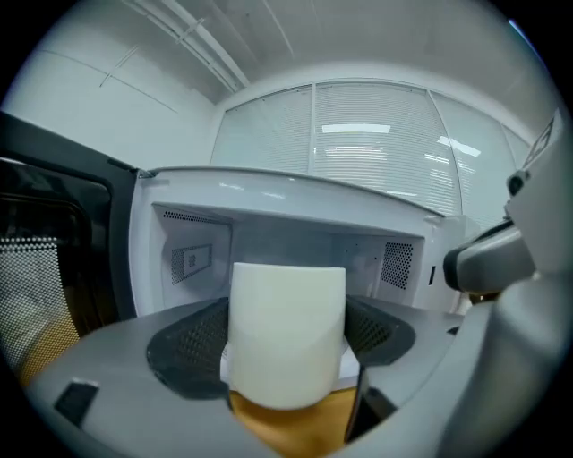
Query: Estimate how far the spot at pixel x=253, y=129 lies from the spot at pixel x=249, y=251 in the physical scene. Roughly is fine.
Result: approx. 135cm
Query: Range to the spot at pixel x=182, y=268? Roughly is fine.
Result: approx. 19cm
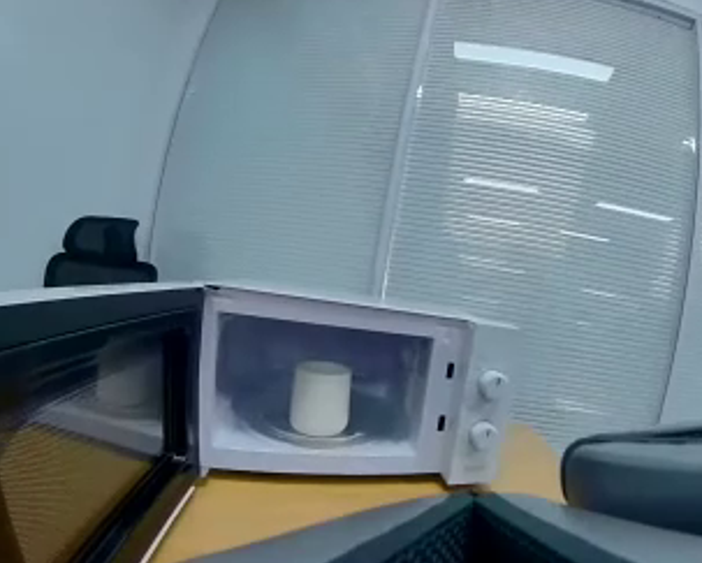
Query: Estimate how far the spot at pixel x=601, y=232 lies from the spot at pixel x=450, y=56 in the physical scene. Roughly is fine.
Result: approx. 89cm
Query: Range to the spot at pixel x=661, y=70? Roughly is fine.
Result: approx. 92cm
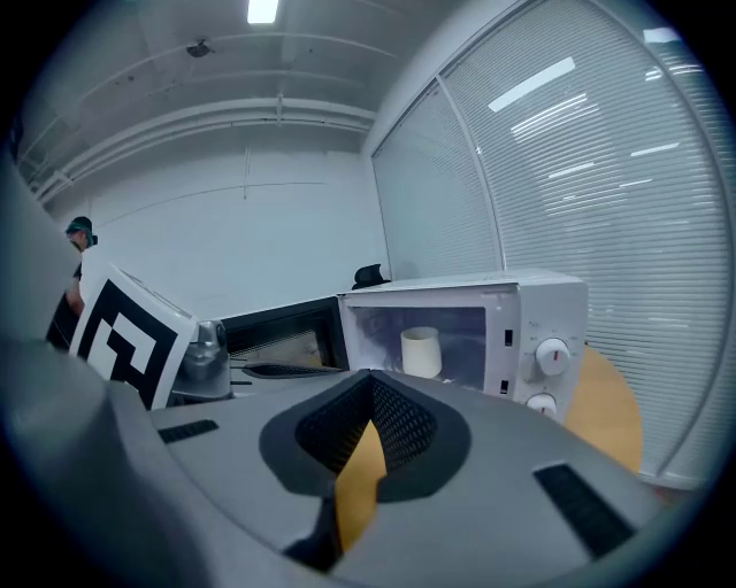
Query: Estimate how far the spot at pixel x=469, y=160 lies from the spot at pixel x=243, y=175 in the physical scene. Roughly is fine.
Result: approx. 220cm
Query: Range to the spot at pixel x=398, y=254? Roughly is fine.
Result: approx. 165cm
